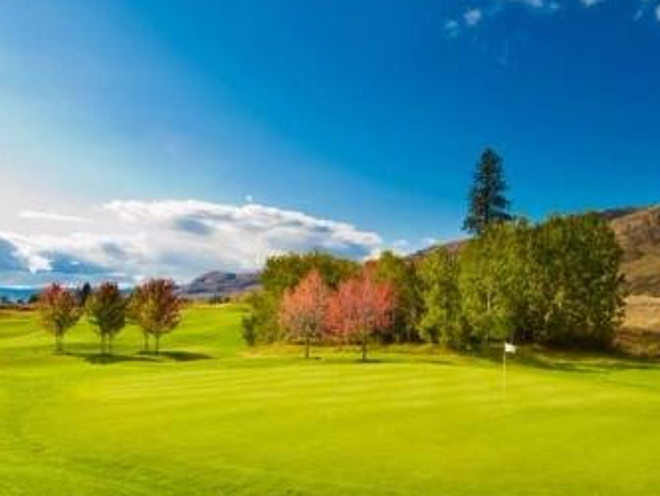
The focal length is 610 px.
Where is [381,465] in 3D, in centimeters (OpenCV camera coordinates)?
(124, 516, 1397)

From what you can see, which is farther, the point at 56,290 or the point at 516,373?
the point at 56,290

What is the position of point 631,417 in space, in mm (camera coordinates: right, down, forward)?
(9421, 5321, 17856)

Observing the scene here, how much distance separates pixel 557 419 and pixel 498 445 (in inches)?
141

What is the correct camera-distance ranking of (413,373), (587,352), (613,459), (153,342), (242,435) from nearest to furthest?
(613,459)
(242,435)
(413,373)
(587,352)
(153,342)

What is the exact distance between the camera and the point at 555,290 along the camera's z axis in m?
56.2

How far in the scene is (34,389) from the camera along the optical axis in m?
31.1

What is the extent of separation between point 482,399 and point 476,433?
519 centimetres

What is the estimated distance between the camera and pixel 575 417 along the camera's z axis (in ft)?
59.7

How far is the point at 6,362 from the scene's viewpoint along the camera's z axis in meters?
50.1

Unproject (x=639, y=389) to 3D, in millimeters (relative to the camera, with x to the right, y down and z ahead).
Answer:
(12788, 5889, 23661)

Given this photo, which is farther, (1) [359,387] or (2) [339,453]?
(1) [359,387]

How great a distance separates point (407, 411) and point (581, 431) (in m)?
5.67

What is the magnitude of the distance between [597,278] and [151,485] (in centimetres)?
5196

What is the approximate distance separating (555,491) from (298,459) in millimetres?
6081

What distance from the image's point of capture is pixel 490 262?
5483cm

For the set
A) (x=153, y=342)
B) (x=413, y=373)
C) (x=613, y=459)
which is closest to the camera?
(x=613, y=459)

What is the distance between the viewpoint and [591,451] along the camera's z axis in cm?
1468

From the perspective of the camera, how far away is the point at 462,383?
26132 millimetres

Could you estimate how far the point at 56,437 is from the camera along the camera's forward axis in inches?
737

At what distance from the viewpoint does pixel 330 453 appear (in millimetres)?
15129

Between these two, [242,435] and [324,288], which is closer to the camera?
[242,435]

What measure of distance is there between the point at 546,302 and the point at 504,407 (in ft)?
127
